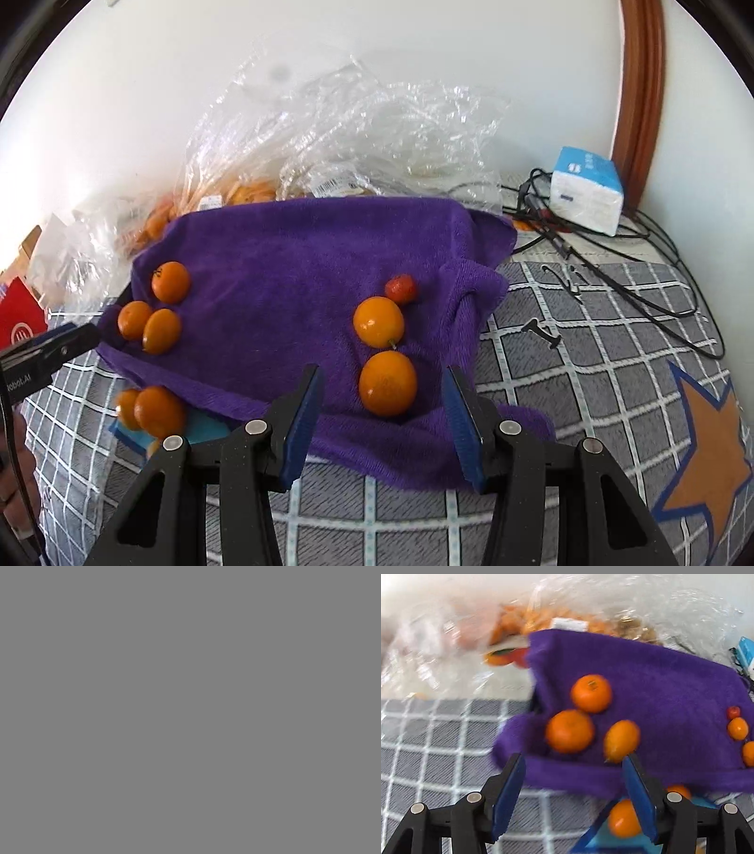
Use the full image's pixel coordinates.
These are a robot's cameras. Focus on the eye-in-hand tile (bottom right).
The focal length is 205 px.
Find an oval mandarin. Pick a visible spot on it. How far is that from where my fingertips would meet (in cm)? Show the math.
Where the fingertips would meet: pixel (573, 757), depth ~ 13.1 cm
Oval mandarin: pixel (621, 740), depth ~ 17.8 cm
Ahead = object depth - fingertip depth = 17.8 - 13.1 = 4.7 cm
Right of the fingertips ~ 4.3 cm
Down from the fingertips ~ -0.3 cm
Straight-line distance = sqrt(ahead**2 + right**2 + down**2) = sqrt(4.7**2 + 4.3**2 + (-0.3)**2) = 6.4 cm
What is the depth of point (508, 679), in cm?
25.7
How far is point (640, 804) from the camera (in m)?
0.08
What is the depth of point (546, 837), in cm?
14.1
